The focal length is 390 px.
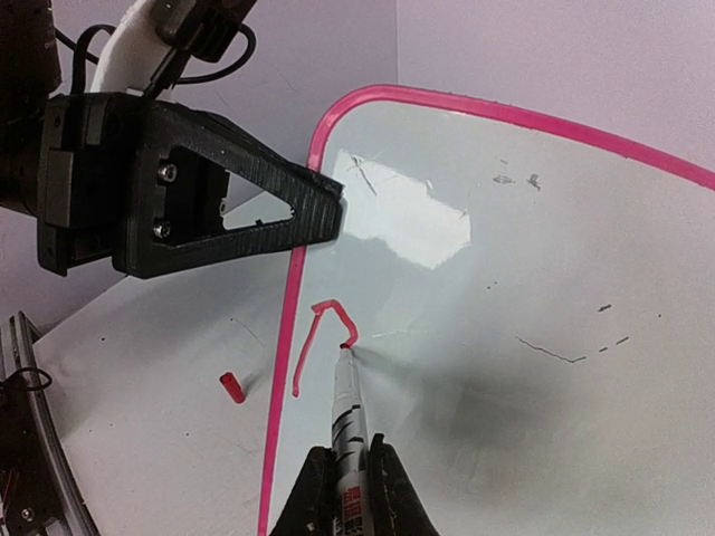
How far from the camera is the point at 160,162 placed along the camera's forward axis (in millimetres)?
122

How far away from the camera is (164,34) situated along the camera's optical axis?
120 mm

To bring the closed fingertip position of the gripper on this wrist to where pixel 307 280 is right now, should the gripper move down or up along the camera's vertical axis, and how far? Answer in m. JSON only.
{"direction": "up", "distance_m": 0.046}

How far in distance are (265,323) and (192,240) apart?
0.283m

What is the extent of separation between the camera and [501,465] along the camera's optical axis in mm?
129

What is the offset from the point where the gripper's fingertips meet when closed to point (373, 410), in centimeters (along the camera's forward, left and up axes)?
(5.1, -0.7, -0.5)

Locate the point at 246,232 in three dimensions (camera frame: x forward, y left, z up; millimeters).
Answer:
(133, 36, 12)

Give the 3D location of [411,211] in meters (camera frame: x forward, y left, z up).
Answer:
(0.127, -0.021, 0.019)

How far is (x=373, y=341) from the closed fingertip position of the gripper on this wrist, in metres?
0.052

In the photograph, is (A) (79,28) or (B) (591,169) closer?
(B) (591,169)

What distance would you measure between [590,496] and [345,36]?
0.659 metres

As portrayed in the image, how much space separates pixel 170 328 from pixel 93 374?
110 millimetres

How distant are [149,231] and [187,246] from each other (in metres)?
0.016

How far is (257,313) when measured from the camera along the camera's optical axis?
41.7 centimetres

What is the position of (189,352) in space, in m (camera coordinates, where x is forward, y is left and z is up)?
(0.382, 0.171, -0.090)

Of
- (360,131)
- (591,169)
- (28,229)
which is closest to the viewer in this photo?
(591,169)

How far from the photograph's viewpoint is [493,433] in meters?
0.129

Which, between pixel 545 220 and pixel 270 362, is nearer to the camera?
pixel 545 220

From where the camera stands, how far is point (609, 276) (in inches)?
4.19

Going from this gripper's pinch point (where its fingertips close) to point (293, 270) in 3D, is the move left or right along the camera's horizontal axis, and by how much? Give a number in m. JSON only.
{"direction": "left", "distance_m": 0.023}

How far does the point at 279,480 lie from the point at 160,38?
208 millimetres

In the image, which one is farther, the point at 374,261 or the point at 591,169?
the point at 374,261

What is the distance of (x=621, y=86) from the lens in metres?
0.394

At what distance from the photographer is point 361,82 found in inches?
25.17

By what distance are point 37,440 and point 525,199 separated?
18.22 inches

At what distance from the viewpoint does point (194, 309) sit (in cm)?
42.4

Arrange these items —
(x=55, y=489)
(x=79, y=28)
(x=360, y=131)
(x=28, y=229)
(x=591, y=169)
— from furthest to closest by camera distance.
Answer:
(x=28, y=229)
(x=79, y=28)
(x=55, y=489)
(x=360, y=131)
(x=591, y=169)
